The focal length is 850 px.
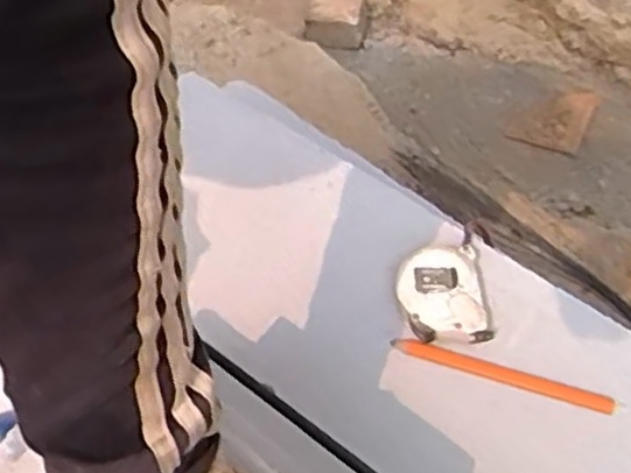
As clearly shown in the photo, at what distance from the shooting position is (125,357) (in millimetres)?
300

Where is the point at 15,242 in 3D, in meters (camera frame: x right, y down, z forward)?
(-0.088, 0.002, 0.249)

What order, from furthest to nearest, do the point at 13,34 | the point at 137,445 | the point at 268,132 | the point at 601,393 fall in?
the point at 268,132, the point at 601,393, the point at 137,445, the point at 13,34

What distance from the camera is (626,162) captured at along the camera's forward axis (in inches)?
60.38

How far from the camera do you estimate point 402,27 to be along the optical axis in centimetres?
167.3

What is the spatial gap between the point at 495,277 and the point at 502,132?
935 millimetres

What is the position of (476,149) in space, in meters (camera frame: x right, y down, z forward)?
(0.288, -0.155, 1.517)

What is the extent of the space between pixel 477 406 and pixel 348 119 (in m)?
0.597

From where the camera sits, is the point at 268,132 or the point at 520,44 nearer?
the point at 268,132

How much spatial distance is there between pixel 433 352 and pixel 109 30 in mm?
479

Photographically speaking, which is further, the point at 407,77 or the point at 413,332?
the point at 407,77

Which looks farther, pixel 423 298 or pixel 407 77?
pixel 407 77

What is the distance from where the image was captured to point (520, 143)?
5.055ft

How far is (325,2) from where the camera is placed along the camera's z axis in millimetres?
1622

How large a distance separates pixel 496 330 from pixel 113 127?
471 mm

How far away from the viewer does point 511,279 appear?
67.0cm

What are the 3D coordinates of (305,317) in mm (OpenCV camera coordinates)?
(-8, 66, 686)

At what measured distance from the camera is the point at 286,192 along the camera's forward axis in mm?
740

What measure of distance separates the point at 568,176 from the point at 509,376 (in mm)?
938

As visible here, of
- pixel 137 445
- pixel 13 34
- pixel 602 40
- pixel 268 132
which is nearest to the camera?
pixel 13 34

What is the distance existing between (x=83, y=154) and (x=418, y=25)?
4.960ft

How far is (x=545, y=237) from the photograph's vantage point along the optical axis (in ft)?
3.455

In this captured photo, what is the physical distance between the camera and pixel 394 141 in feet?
3.659
